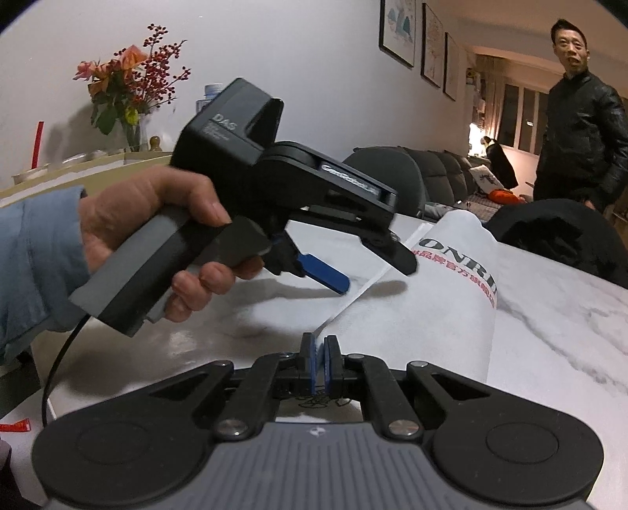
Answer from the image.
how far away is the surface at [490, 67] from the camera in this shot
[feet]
10.3 feet

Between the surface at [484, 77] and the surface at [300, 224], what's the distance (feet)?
16.1 feet

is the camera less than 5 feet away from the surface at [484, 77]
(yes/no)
No

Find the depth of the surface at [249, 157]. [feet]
0.5 feet

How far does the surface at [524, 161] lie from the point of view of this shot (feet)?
11.2 feet

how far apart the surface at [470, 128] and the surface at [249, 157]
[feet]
14.3 feet

